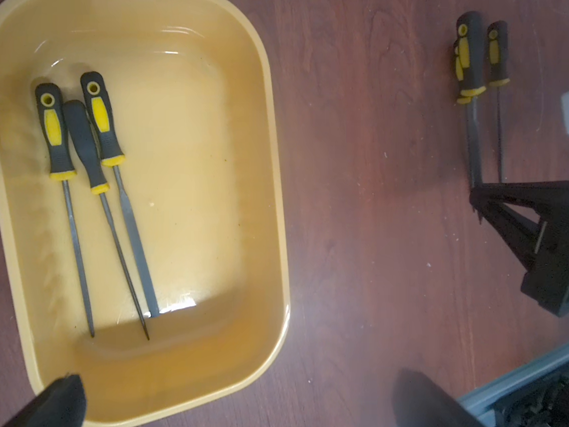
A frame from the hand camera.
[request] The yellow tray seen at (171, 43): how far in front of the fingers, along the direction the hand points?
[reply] Around 21.8 cm
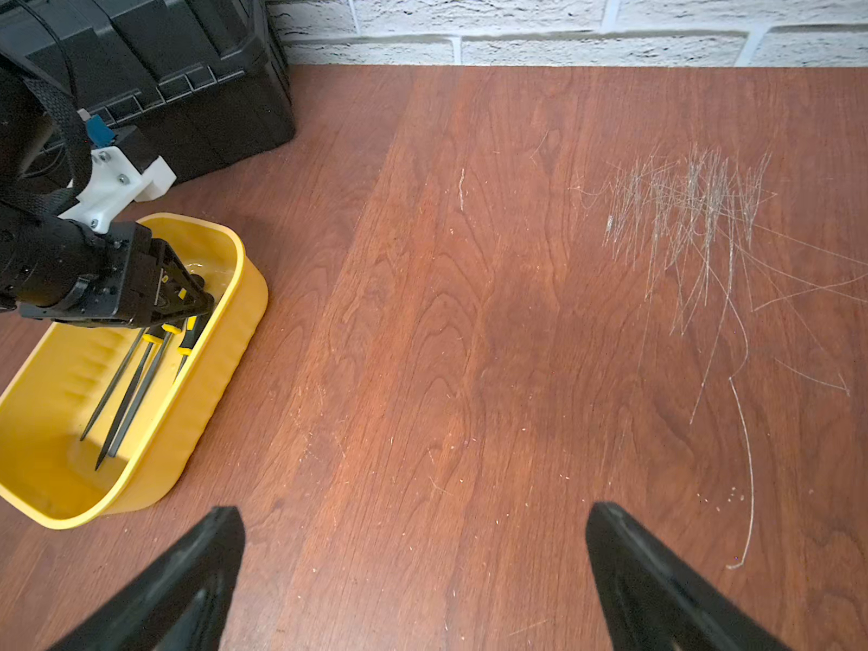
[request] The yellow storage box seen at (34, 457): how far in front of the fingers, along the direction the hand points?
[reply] Around 16.7 cm
